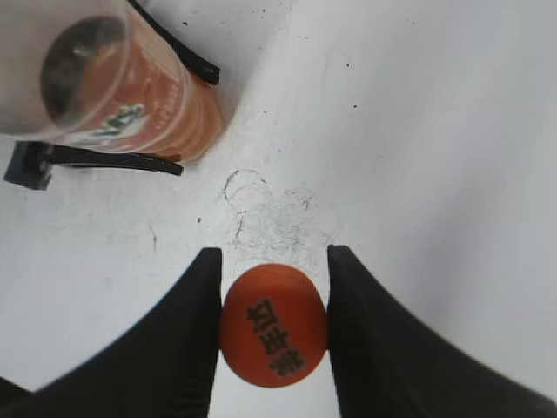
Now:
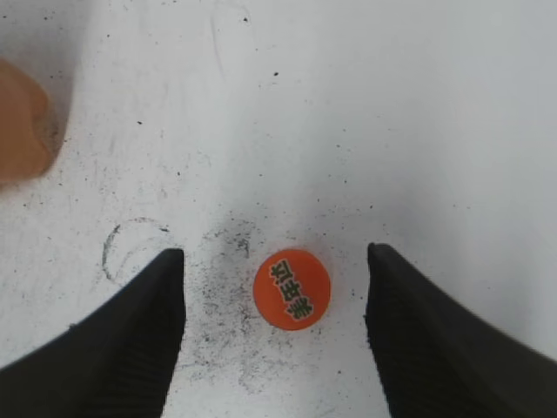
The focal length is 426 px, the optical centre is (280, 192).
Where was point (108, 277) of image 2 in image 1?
[225, 198]
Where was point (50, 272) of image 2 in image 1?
[193, 185]
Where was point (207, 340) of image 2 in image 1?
[272, 247]
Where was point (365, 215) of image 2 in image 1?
[379, 207]
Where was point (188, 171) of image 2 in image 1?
[285, 150]
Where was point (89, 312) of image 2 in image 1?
[211, 213]
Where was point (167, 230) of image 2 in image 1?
[264, 181]
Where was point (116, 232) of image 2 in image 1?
[235, 174]
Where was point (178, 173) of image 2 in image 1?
[279, 150]
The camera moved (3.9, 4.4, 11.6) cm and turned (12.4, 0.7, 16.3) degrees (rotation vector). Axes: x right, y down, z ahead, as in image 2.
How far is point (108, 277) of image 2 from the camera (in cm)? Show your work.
Same point in image 1: (225, 198)
Lens distortion: small
Without the rotation = (225, 198) rotated by (-12.4, -0.7, -16.3) degrees = (235, 307)
Parallax in x = 235 − 108 = 127 px
Pixels from centre = 235 − 280 = -45 px
Depth = (focal length × move right − pixels from centre × move ahead) ÷ parallax = (426 × 3.9 − (-45) × 11.6) ÷ 127 = (1661.4 − (-522)) ÷ 127 = 2183.4 ÷ 127 = 17.2 cm
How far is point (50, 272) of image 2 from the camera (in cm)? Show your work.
Same point in image 1: (193, 185)
Lens distortion: small
Without the rotation = (193, 185) rotated by (-12.4, -0.7, -16.3) degrees = (200, 304)
Parallax in x = 200 − 50 = 150 px
Pixels from centre = 200 − 280 = -80 px
Depth = (focal length × move right − pixels from centre × move ahead) ÷ parallax = (426 × 3.9 − (-80) × 11.6) ÷ 150 = (1661.4 − (-928)) ÷ 150 = 2589.4 ÷ 150 = 17.3 cm
